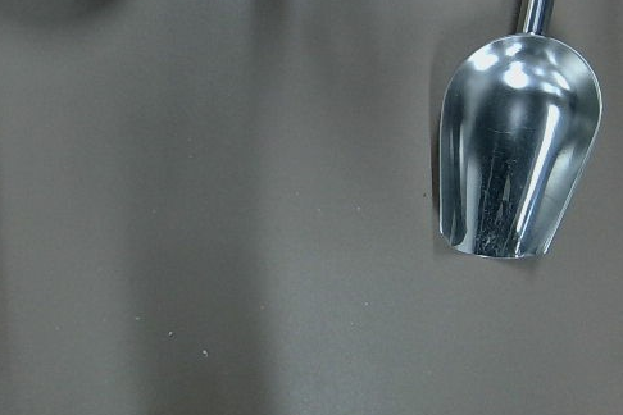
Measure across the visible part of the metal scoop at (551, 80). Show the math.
Actual span ≈ 7.9 cm
Edge pixels: (476, 52), (600, 99)
Apparent span = sqrt((600 - 476)^2 + (99 - 52)^2) = 133 px
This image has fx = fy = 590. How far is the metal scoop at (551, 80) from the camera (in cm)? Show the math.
Distance = focal length * actual span / apparent span = 590 * 7.9 / 133 = 35.0 cm
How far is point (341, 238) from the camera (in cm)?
40.0
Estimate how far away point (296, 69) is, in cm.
40.8
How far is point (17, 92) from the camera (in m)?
0.411
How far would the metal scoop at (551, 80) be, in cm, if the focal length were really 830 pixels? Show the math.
Distance = focal length * actual span / apparent span = 830 * 7.9 / 133 = 49.3 cm
